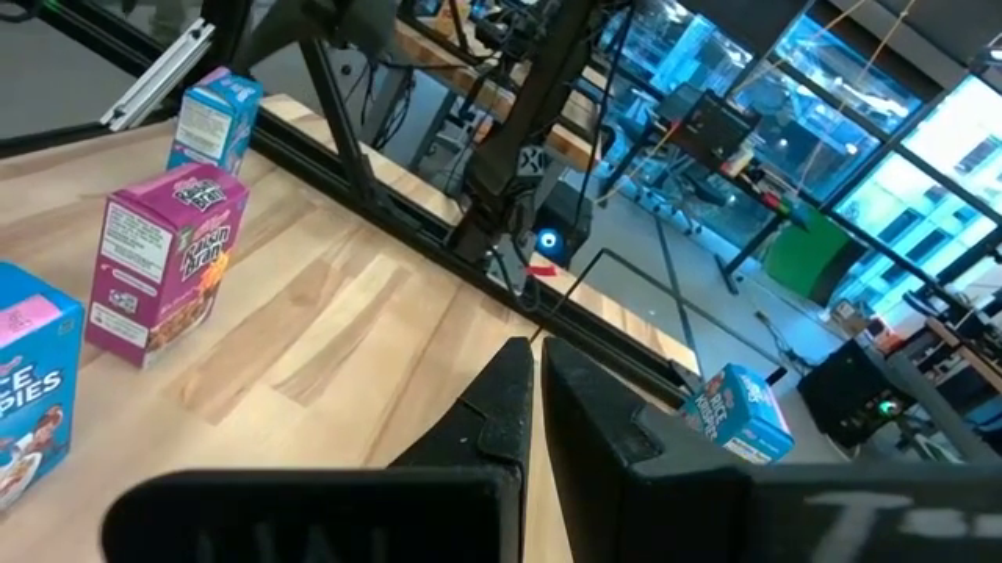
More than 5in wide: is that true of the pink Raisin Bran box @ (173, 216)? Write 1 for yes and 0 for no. 0
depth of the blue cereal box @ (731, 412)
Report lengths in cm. That's 39.7cm.
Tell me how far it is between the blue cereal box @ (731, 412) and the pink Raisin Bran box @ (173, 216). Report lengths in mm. ~408mm
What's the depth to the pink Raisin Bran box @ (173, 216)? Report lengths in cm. 28.6cm from the camera.
